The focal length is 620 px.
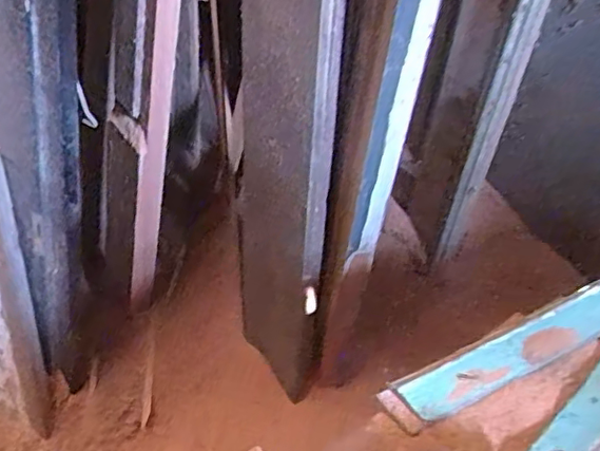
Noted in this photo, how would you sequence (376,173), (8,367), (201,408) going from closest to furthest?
1. (376,173)
2. (8,367)
3. (201,408)

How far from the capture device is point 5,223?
0.895 metres

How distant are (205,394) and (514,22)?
844 mm

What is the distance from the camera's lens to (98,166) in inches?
41.40

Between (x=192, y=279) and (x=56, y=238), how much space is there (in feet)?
1.185

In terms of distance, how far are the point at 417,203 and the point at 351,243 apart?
0.349 m

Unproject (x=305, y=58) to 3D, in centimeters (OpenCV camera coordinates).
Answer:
(0.6, -18.0, 66.6)

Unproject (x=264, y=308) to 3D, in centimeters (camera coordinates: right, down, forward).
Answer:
(-5.8, 13.2, 99.2)

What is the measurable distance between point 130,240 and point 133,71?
35.0cm

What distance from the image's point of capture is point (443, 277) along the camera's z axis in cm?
120.7

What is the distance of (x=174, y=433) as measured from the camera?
118.4 cm

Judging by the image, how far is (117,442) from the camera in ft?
3.828

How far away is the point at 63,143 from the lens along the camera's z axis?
2.560 feet

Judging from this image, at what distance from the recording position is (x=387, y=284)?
4.127 feet

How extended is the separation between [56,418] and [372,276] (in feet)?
2.189

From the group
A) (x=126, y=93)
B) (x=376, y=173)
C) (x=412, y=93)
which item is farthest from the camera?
(x=126, y=93)

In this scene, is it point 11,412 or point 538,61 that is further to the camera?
point 11,412

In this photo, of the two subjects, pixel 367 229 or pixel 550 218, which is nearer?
pixel 367 229

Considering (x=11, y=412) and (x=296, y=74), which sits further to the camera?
(x=11, y=412)

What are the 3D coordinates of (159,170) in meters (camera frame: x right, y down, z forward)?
(-0.234, -0.092, 1.022)

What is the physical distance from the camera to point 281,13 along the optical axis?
0.668 meters

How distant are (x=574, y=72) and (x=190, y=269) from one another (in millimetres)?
748

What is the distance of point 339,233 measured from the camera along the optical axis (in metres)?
0.828
